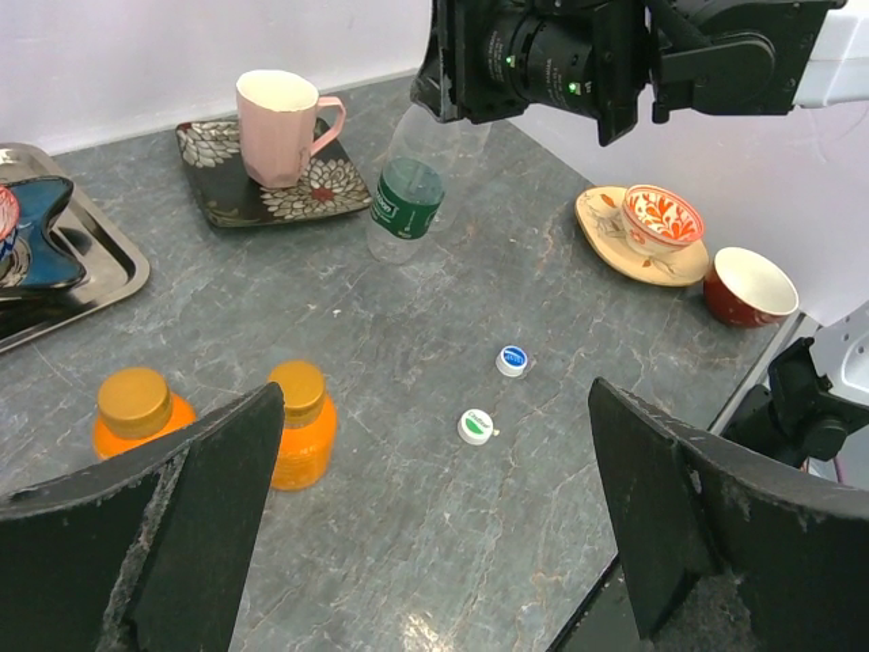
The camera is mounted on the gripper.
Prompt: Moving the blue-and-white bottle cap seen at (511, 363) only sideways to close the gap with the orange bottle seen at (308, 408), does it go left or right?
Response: Left.

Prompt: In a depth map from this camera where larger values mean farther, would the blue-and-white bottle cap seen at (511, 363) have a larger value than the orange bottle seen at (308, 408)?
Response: Yes.

